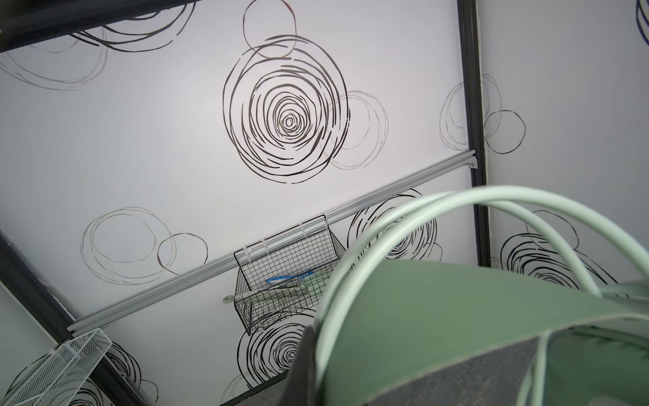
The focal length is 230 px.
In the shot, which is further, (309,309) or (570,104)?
(309,309)

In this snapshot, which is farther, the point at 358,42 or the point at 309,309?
the point at 309,309

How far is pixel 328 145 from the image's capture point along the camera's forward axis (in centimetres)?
61.9

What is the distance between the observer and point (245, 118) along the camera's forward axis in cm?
55.2

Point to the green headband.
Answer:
(456,316)

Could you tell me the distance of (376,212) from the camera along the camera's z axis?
712 millimetres

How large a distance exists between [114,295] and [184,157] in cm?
38.8

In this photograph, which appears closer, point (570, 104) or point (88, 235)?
point (570, 104)

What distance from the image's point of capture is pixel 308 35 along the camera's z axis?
0.538m

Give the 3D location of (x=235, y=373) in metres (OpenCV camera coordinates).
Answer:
(-0.280, 0.503, 0.733)

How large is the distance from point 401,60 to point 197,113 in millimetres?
536

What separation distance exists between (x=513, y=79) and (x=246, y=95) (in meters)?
0.667

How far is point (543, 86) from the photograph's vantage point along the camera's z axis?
519 mm

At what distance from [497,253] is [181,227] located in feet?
3.309

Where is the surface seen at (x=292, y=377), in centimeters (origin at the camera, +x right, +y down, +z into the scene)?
(-0.9, 4.9, 7.0)

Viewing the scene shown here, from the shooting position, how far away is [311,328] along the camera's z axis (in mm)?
89

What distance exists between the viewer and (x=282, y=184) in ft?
2.017

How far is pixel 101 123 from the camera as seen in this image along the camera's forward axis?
0.485 meters
